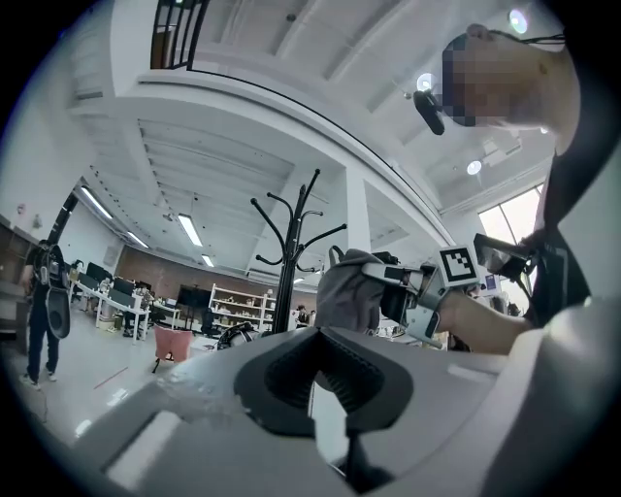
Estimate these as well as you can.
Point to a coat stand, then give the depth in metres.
<288, 253>, 0.52 m

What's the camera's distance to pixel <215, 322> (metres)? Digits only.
3.81

